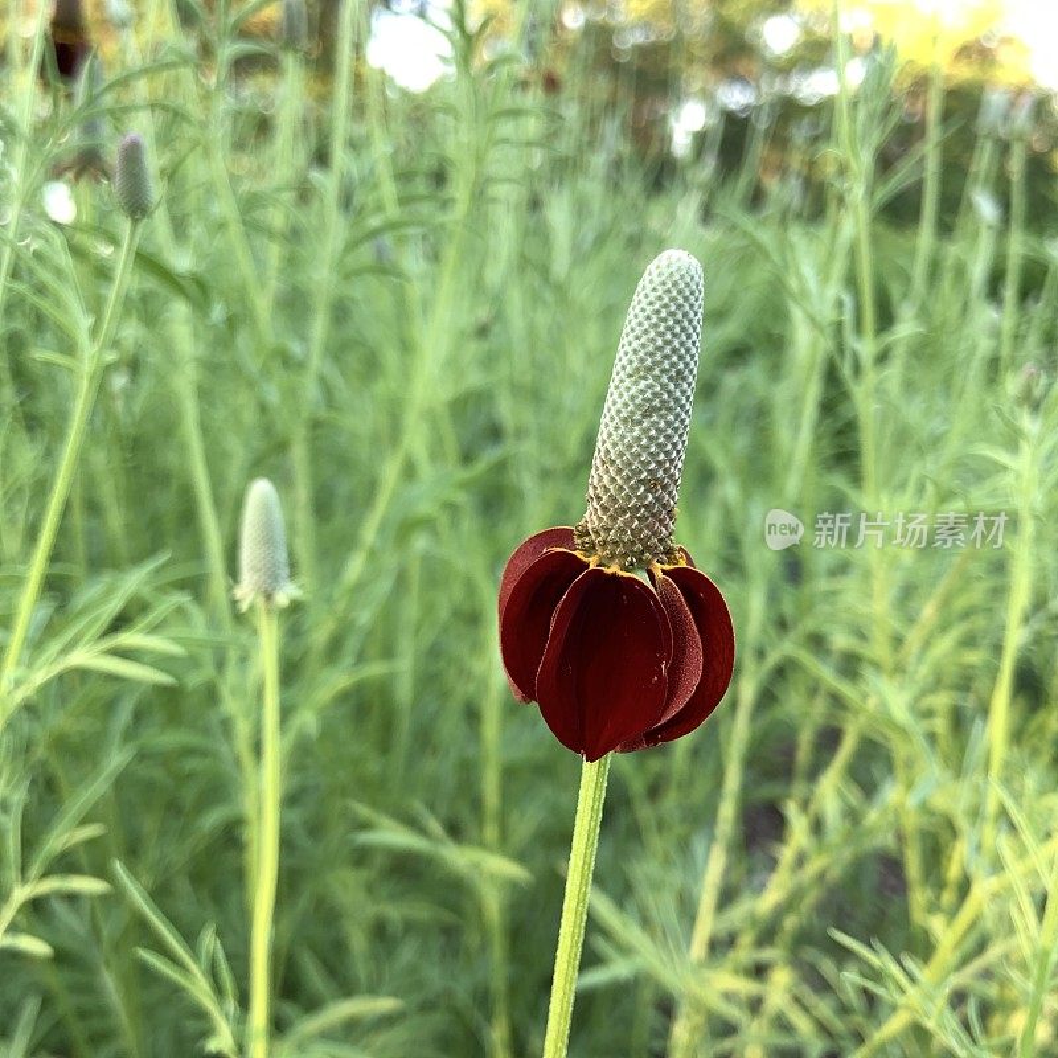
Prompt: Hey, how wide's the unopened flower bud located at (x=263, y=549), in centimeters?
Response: 0.7cm

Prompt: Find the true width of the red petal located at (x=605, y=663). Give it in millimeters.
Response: 13mm

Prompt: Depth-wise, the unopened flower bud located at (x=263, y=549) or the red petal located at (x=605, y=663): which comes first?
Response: the red petal

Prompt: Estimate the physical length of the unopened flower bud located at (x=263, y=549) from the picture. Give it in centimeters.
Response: 1.9cm

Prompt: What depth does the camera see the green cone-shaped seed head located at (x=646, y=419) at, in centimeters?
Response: 15.5cm

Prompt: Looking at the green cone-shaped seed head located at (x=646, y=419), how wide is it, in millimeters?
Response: 9mm

